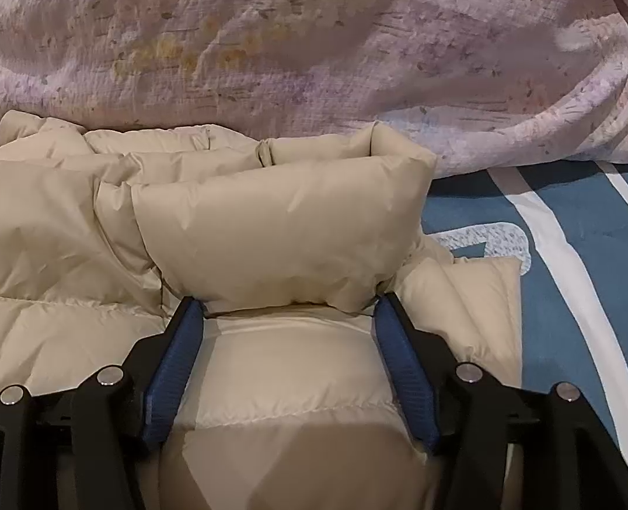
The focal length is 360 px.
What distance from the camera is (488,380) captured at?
75mm

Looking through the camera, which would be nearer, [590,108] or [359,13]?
[359,13]

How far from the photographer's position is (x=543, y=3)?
101mm

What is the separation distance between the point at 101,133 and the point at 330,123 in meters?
0.109

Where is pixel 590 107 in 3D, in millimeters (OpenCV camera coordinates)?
(167, -80, 153)

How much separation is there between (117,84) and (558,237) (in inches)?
9.62

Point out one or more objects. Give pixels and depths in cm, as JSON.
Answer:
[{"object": "raised collar", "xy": [284, 215], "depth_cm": 9.5}, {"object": "heaped lilac floral duvet", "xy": [290, 9], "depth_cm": 11.6}]

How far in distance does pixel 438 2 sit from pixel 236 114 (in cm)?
10.2

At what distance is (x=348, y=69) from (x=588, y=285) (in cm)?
17.1

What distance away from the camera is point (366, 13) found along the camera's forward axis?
11.9 centimetres

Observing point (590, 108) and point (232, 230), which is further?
point (590, 108)

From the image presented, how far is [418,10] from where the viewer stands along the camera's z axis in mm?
117

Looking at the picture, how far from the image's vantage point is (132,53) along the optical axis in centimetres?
12.0

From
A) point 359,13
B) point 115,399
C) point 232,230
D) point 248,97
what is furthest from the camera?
point 248,97

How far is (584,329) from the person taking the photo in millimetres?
142

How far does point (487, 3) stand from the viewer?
0.107 m

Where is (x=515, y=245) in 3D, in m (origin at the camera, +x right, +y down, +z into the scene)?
(0.107, -0.002, 0.169)

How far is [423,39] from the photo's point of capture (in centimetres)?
12.6
